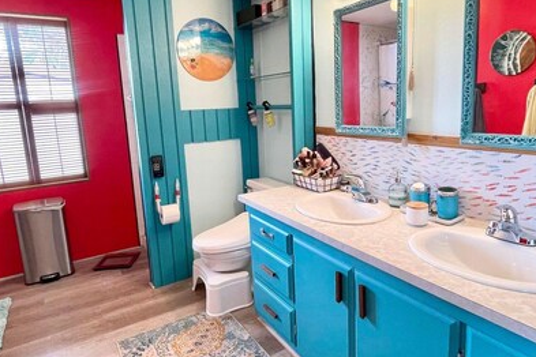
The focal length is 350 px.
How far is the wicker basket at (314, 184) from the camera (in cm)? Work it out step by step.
Endpoints: (293, 182), (340, 185)
Actual span ≈ 28.6 cm
Span in the image = √((340 − 293)² + (185 − 182)²) = 47 px
Depth = focal length × actual span ÷ span in the image = 350 × 28.6 ÷ 47 = 213.0 cm
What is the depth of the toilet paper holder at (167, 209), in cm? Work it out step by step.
Endpoints: (158, 182), (162, 225)
Actual span ≈ 32.9 cm
Span in the image = √((162 − 158)² + (225 − 182)²) = 43 px
Depth = focal length × actual span ÷ span in the image = 350 × 32.9 ÷ 43 = 267.8 cm
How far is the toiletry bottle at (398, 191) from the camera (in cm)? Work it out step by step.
Endpoints: (397, 171), (397, 207)
Actual span ≈ 18.3 cm
Span in the image = 207 − 171 = 36 px
Depth = focal length × actual span ÷ span in the image = 350 × 18.3 ÷ 36 = 177.9 cm
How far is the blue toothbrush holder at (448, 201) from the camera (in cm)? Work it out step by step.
Endpoints: (447, 186), (448, 220)
Actual span ≈ 14.7 cm
Span in the image = √((448 − 447)² + (220 − 186)²) = 34 px
Depth = focal length × actual span ÷ span in the image = 350 × 14.7 ÷ 34 = 151.3 cm
